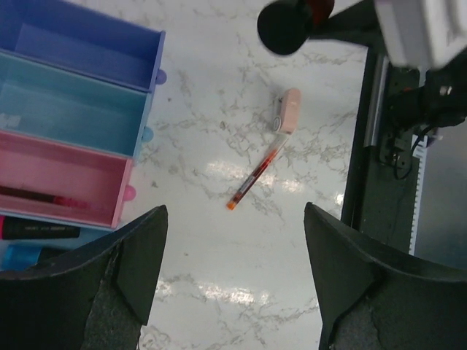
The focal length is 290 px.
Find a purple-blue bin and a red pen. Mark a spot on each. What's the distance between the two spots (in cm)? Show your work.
Purple-blue bin: at (60, 34), depth ≈ 35.4 cm
Red pen: at (282, 138), depth ≈ 44.2 cm
Difference across the image ≈ 31.4 cm
Depth difference = 44.2 - 35.4 = 8.8 cm
Distance = sqrt(difference across the image^2 + depth difference^2) = sqrt(31.4^2 + 8.8^2) = 32.6 cm
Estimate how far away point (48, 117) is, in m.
0.343
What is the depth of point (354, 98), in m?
0.499
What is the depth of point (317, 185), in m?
0.462
